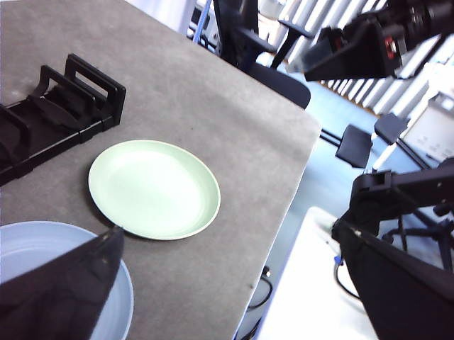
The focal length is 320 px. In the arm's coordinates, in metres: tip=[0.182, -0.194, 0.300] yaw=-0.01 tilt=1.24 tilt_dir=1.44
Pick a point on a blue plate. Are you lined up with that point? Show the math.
Blue plate: at (42, 248)
Spot straight below the gripper: below the image
Offset right in the image ≈ -0.140 m
Offset up in the image ≈ 0.146 m
Image right, in the arm's axes = (cos(yaw), sin(yaw)) = (cos(-0.01), sin(-0.01)) = (1.000, -0.010)
Image up, in the arm's axes = (-sin(yaw), cos(yaw)) = (0.010, 1.000)
Move = offset right × image right + offset up × image up = -0.140 × (1.000, -0.010) + 0.146 × (0.010, 1.000) = (-0.139, 0.147) m
Goal = tip + move = (0.182, -0.194) + (-0.139, 0.147) = (0.043, -0.047) m
Distance to move = √((-0.139)² + 0.147²) = 0.202 m
Lined up (within 0.02 m)? 0.202 ≥ 0.02, so no
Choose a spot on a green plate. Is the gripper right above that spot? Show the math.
Green plate: at (154, 188)
Spot straight below the gripper: below the image
Offset right in the image ≈ -0.034 m
Offset up in the image ≈ 0.289 m
Image right, in the arm's axes = (cos(yaw), sin(yaw)) = (cos(-0.01), sin(-0.01)) = (1.000, -0.010)
Image up, in the arm's axes = (-sin(yaw), cos(yaw)) = (0.010, 1.000)
Move = offset right × image right + offset up × image up = -0.034 × (1.000, -0.010) + 0.289 × (0.010, 1.000) = (-0.031, 0.289) m
Goal = tip + move = (0.182, -0.194) + (-0.031, 0.289) = (0.151, 0.095) m
Distance to move = √((-0.031)² + 0.289²) = 0.291 m
Lined up (within 0.02 m)? 0.291 ≥ 0.02, so no
